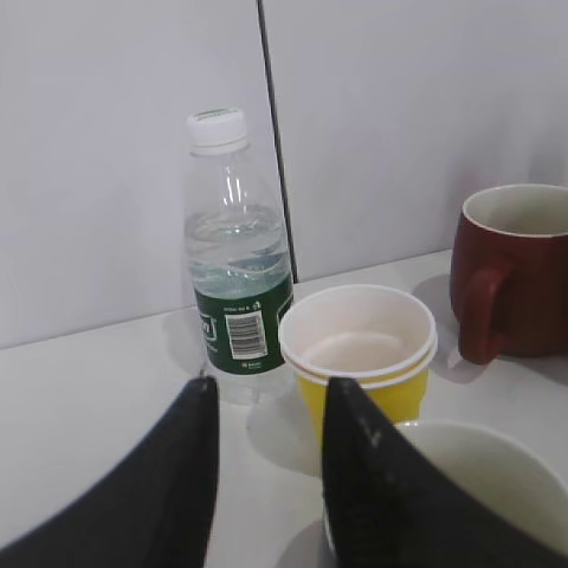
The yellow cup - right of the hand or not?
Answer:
Yep.
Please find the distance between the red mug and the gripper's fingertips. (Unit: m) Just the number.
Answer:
0.254
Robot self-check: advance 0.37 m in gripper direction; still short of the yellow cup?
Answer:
Nope.
